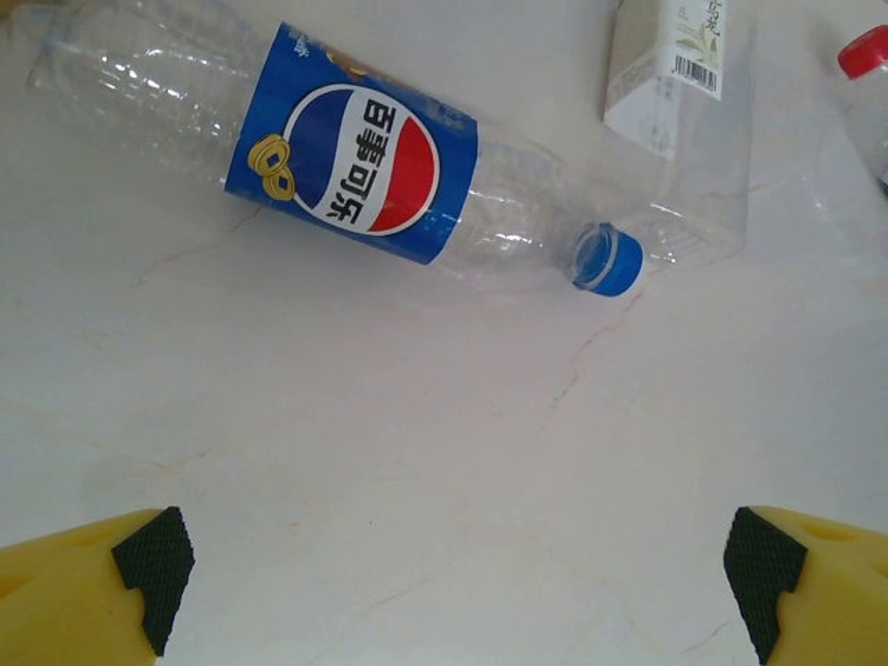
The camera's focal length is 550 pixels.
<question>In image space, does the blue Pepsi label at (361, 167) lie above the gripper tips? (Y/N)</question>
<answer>Y.</answer>
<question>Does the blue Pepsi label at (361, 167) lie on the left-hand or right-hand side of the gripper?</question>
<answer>The blue Pepsi label at (361, 167) is positioned to the gripper's left.</answer>
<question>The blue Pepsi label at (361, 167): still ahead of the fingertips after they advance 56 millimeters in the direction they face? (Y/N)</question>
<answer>Y</answer>
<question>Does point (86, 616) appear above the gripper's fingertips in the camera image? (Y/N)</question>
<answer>N.</answer>
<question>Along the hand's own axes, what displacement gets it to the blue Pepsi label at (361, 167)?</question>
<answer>Measured from the fingertips in the gripper's frame, the blue Pepsi label at (361, 167) lies 30 millimeters to the left, 43 millimeters up and 115 millimeters forward.</answer>
